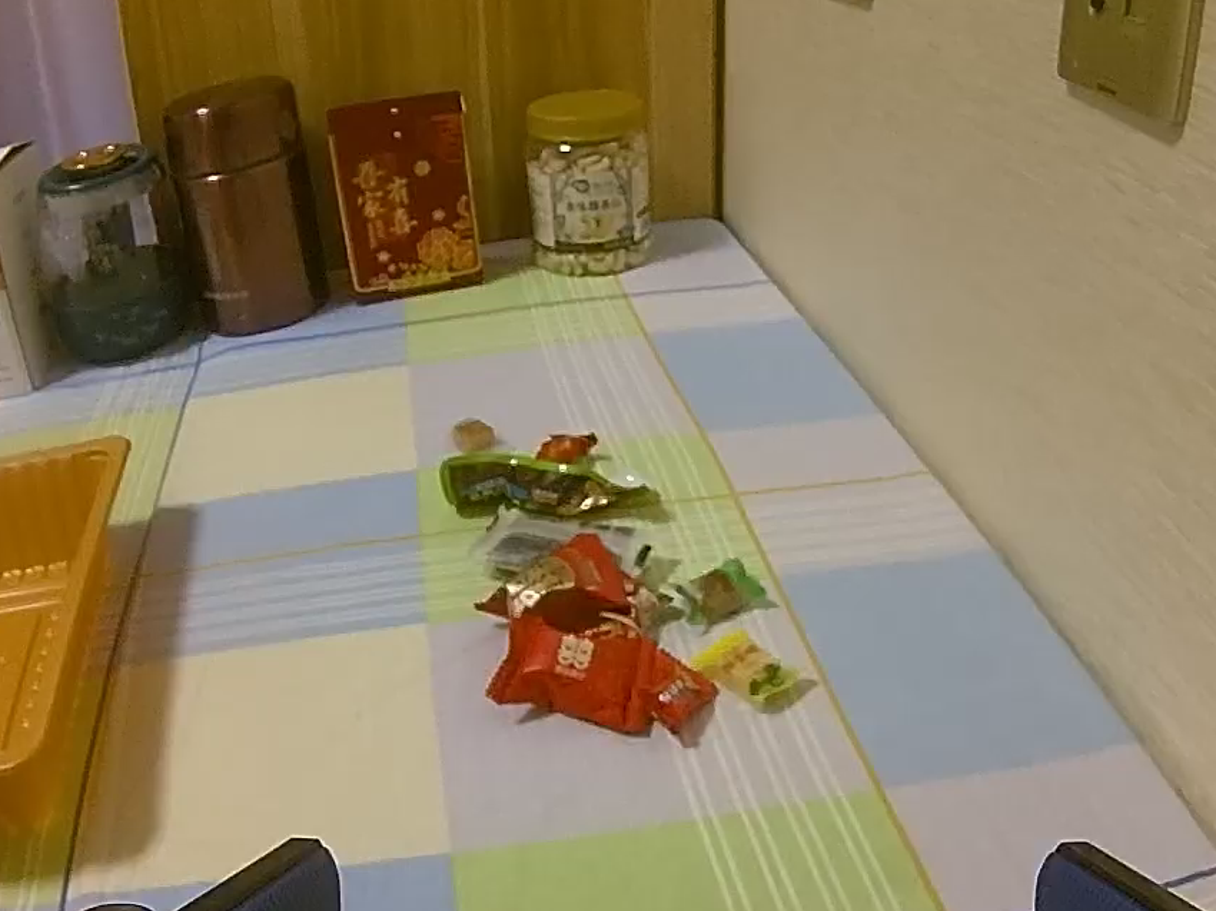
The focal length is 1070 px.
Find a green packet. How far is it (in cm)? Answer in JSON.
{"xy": [488, 478], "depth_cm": 57.4}
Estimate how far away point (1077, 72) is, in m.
0.391
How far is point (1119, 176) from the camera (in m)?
0.390
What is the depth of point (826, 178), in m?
0.704
